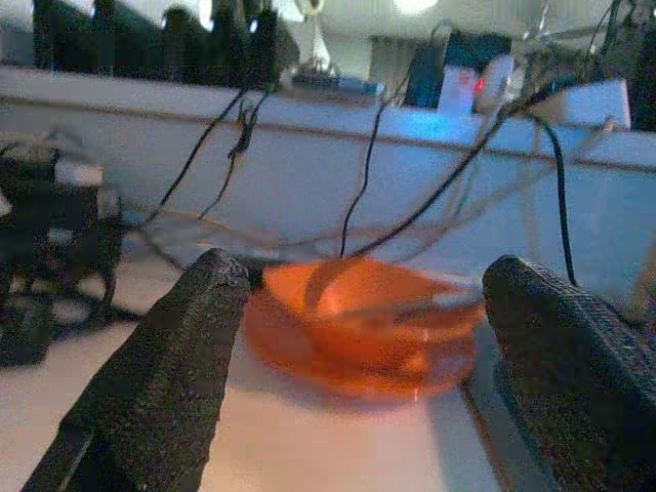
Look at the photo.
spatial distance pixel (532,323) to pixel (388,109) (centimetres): 43.8
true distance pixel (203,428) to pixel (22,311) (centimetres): 32.5
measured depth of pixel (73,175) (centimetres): 47.2
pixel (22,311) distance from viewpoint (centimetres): 31.7
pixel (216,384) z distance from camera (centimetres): 8.1
